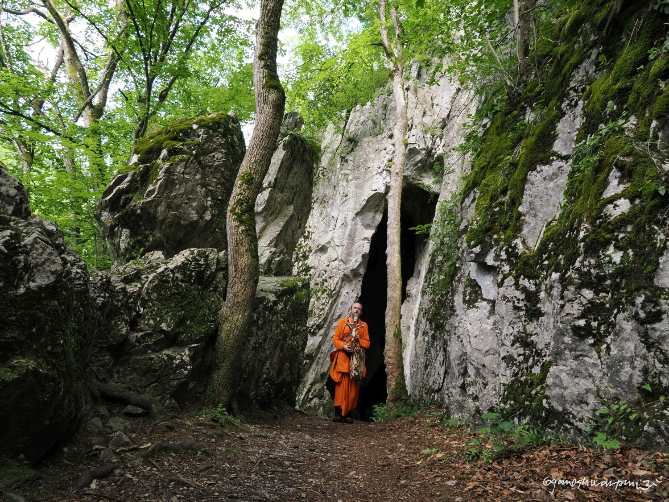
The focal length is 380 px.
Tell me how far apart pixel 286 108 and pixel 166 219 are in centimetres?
1048

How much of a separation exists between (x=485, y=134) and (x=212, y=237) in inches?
205

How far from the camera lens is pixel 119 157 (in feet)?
31.2

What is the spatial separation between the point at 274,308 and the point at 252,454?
289cm

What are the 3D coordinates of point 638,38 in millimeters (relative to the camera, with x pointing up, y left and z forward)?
(2144, -3069, 3787)

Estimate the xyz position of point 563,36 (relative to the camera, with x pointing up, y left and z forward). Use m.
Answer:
(2.97, -3.17, 5.19)

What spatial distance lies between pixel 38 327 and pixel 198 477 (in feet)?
5.56

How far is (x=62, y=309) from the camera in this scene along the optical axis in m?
3.07

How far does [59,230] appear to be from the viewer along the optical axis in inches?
139

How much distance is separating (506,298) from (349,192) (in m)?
10.4

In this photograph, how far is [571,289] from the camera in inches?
140

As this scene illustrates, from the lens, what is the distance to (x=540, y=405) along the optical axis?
3.50 metres

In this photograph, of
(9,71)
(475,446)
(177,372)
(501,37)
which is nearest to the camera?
(475,446)

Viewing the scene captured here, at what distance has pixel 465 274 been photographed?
5.71 metres

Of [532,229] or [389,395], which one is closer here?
[532,229]

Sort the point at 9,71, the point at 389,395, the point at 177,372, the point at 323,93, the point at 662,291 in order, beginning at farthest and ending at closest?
the point at 323,93
the point at 9,71
the point at 389,395
the point at 177,372
the point at 662,291

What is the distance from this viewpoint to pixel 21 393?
8.35 ft

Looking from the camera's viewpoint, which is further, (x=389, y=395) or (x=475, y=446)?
(x=389, y=395)

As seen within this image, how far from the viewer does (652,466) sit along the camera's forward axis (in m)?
2.48

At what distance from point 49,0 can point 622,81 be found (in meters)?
13.9

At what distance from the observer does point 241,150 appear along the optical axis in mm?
7488

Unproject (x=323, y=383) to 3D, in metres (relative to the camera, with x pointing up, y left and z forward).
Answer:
(-4.50, 0.37, 12.73)

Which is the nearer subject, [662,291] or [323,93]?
[662,291]
